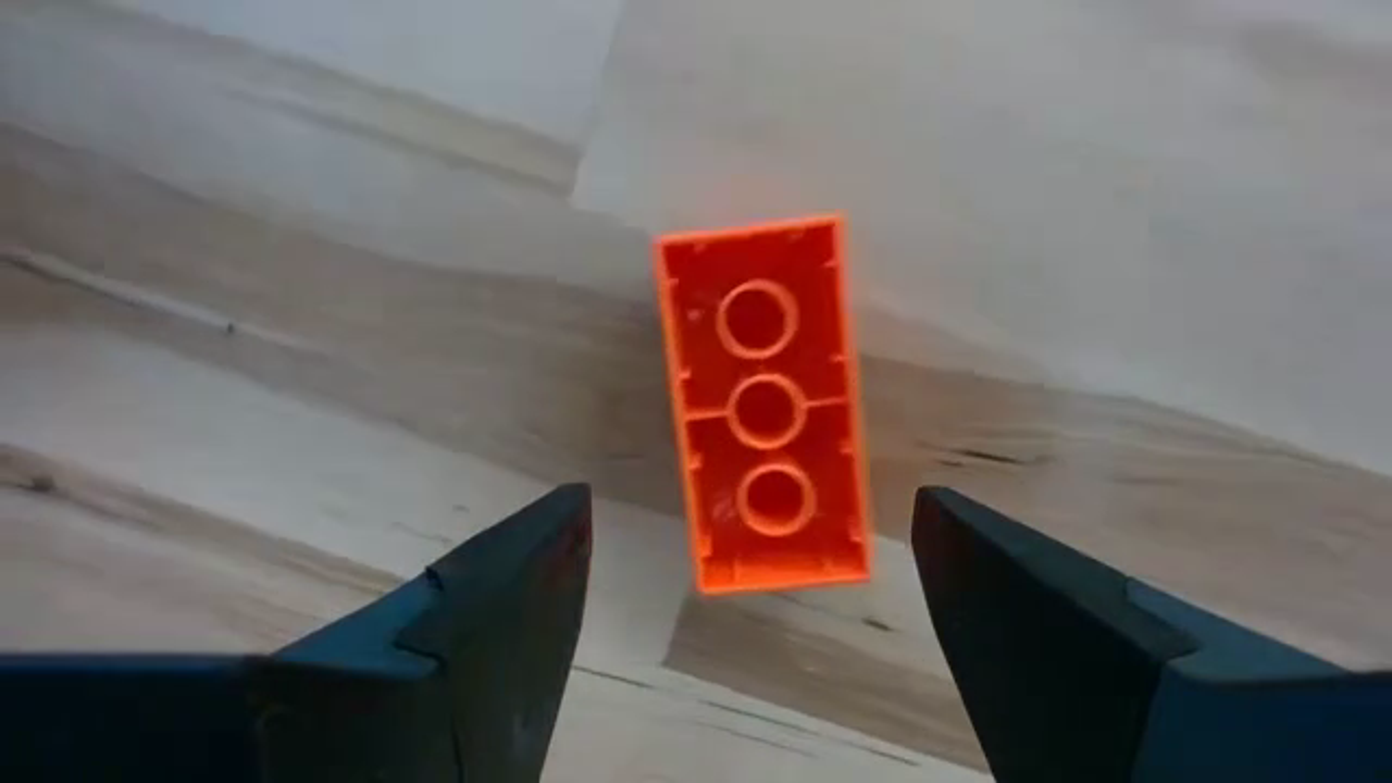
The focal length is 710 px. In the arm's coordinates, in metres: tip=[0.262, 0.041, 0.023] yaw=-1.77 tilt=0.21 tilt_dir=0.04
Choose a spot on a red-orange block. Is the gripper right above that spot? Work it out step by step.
Red-orange block: pixel (762, 412)
Where the gripper would land: (763, 492)
Error right in the picture ~ -0.001 m
Error up in the picture ~ 0.014 m
Picture right, in the arm's axes = (cos(yaw), sin(yaw)) = (cos(-1.77), sin(-1.77)) = (-0.198, -0.980)
Picture up, in the arm's axes = (-sin(yaw), cos(yaw)) = (0.980, -0.198)
Move = error right * picture right + error up * picture up = -0.001 * (-0.198, -0.980) + 0.014 * (0.980, -0.198) = (0.014, -0.002) m
Target = tip + move = (0.262, 0.041) + (0.014, -0.002) = (0.276, 0.039) m
Distance to move = sqrt(0.014**2 + (-0.002)**2) = 0.014 m
Lined up (within 0.02 m)? 0.014 < 0.02, so yes
